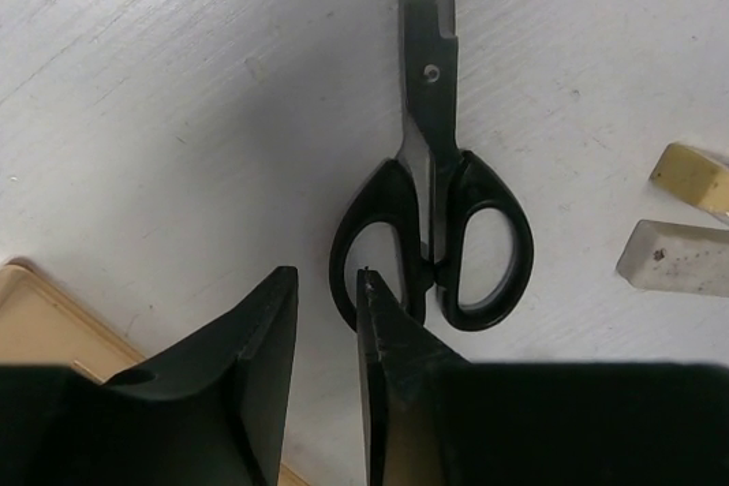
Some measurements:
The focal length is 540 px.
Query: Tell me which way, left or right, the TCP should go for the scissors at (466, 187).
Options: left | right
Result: right
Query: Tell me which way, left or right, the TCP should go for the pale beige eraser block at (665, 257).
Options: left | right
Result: right
